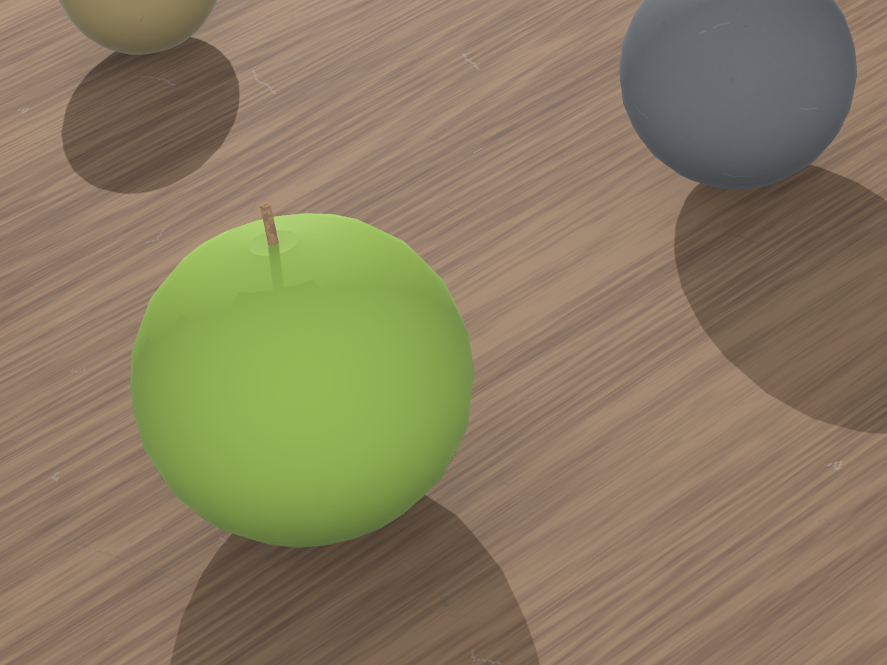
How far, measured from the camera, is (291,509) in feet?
2.004

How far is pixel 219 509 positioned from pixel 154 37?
0.304m

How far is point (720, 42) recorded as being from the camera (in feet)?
2.365

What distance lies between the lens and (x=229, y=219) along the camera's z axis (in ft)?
2.609

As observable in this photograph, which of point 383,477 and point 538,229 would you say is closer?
point 383,477

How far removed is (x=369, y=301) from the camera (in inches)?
23.89

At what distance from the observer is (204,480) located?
61.3 cm

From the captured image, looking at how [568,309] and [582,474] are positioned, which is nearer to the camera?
[582,474]

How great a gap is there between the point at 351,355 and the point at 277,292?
0.023 meters

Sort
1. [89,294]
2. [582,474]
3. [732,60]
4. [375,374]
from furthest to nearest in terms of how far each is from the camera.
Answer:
[89,294], [732,60], [582,474], [375,374]

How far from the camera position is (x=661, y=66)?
72.9 cm

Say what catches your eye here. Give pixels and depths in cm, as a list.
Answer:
- ball [738, 86]: 72.1 cm

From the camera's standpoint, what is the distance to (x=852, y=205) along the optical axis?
74.6 cm

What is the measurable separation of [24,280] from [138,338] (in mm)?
163

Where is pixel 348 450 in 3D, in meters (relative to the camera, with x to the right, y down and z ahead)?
(-0.022, 0.027, 0.603)

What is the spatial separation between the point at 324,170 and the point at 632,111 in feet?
0.369

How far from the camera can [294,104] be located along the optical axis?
856 millimetres

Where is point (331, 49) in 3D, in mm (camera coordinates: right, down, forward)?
(-37, -94, 887)
